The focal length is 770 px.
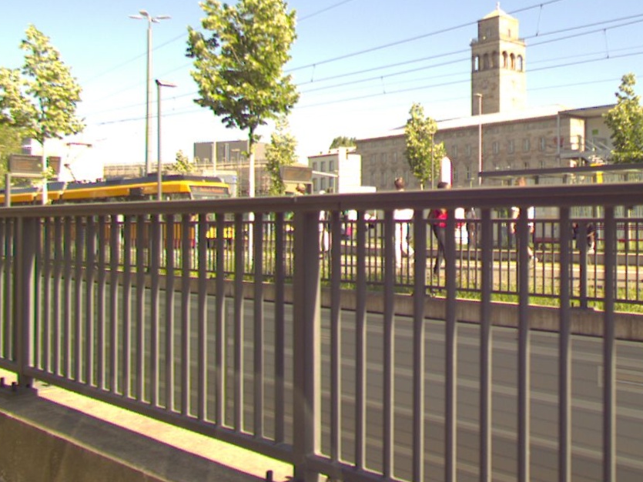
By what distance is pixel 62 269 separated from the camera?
411cm

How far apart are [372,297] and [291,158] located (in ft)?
102

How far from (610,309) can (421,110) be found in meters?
25.0

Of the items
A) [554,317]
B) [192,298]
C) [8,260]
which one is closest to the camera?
[8,260]

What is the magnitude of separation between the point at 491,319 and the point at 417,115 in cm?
2493

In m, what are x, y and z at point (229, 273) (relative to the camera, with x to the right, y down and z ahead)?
(-1.51, 0.53, 13.65)

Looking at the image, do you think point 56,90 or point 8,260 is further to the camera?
point 56,90

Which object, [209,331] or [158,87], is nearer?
[209,331]

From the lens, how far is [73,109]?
931 inches

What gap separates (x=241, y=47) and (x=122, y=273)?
508cm

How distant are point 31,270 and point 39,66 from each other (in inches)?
803

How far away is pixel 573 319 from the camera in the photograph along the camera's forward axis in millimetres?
8018

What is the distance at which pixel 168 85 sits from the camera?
68.0ft

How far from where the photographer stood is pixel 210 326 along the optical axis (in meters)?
13.6

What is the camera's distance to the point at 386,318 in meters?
10.1

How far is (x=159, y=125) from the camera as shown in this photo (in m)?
20.8

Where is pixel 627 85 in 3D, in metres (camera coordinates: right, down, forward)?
(10.53, -5.22, 25.12)

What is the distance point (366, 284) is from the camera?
10858mm

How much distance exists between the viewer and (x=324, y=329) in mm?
11254

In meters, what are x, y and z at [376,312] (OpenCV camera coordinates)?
(0.77, 0.95, 10.56)

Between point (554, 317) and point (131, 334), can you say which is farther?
point (131, 334)

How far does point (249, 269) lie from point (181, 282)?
137cm

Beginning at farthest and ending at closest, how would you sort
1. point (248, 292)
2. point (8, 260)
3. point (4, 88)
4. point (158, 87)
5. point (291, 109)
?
point (4, 88) → point (158, 87) → point (291, 109) → point (248, 292) → point (8, 260)
